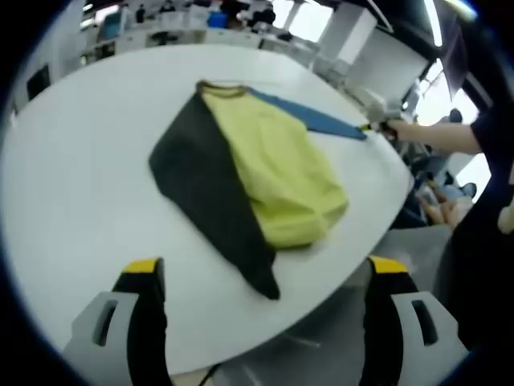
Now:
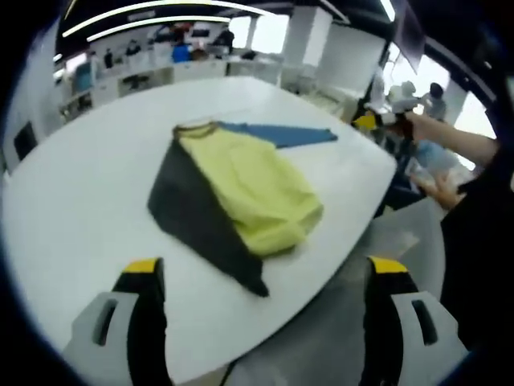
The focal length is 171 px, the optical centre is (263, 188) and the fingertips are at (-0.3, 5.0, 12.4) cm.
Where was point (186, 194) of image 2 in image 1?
[201, 154]
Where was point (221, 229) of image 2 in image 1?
[235, 205]
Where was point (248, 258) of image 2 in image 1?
[262, 246]
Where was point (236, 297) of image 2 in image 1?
[239, 290]
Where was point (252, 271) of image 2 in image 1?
[263, 262]
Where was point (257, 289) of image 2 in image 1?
[265, 285]
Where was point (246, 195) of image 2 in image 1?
[270, 172]
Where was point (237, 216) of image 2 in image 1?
[256, 193]
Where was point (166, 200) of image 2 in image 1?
[176, 156]
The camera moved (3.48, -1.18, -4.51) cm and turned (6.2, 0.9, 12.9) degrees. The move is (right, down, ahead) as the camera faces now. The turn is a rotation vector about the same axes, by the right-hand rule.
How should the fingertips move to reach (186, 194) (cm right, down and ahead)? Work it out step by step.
Match in image 1: (201, 154)
Lens distortion: small
Without the rotation = (201, 154) rotated by (-6.2, -0.9, -12.9) degrees = (195, 187)
Shift in x = 195 - 186 = 9 px, too small to triangulate
Depth ≈ 28.9 cm
Right of the camera ≈ -14.0 cm
Down from the camera ≈ 1.1 cm
Offset = (right, down, depth) - fingertips = (-14.0, 1.1, 28.9) - (-0.3, 5.0, 12.4) = (-13.7, -3.9, 16.5) cm
Between the fingers? no
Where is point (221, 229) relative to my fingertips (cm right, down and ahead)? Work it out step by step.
Match in image 1: (235, 205)
Lens distortion: too large to triangulate
Depth ≈ 25.6 cm
Right of the camera ≈ -6.6 cm
Down from the camera ≈ 6.4 cm
Offset = (right, down, depth) - fingertips = (-6.6, 6.4, 25.6) - (-0.3, 5.0, 12.4) = (-6.3, 1.4, 13.2) cm
Between the fingers? no
